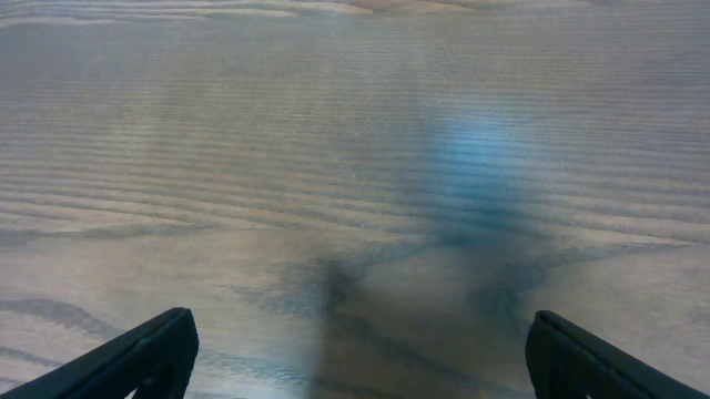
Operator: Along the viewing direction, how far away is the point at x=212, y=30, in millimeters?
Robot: 277 millimeters
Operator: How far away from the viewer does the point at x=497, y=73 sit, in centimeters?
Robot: 23.4 centimeters
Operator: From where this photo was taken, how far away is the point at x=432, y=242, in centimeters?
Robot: 19.0 centimeters
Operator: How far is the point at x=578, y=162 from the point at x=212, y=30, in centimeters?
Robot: 27.2 centimeters
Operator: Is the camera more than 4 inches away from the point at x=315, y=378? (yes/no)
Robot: yes
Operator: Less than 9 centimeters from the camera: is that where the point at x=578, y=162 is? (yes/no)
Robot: no
